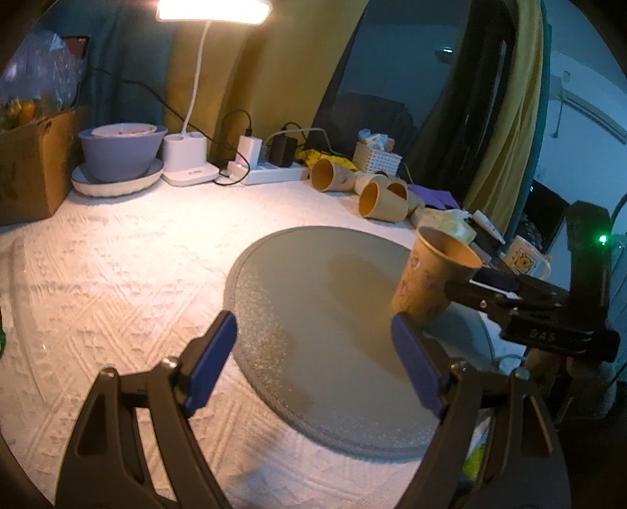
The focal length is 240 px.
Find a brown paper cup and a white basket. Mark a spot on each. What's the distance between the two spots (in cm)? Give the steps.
Brown paper cup: pixel (377, 202), depth ≈ 40.2 cm
White basket: pixel (368, 159), depth ≈ 55.1 cm
Difference in the image plane ≈ 14.5 cm
Depth difference = 55.1 - 40.2 = 14.9 cm
Straight-line distance = √(difference in the image plane² + depth difference²) = √(14.5² + 14.9²) = 20.8 cm
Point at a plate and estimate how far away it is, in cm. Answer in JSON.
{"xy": [114, 188], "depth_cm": 24.3}
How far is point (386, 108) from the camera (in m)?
0.698
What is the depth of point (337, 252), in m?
0.303
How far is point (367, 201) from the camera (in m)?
0.455
